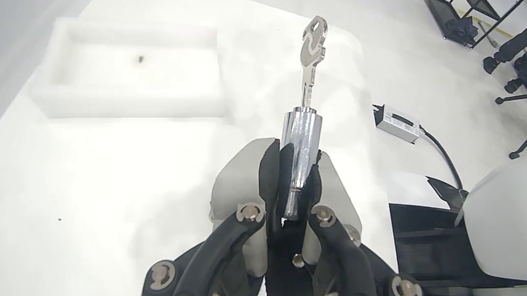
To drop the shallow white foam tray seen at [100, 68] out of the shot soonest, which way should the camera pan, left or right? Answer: right
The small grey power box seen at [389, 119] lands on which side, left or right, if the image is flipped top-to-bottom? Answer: right
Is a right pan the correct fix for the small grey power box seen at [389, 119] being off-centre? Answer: yes
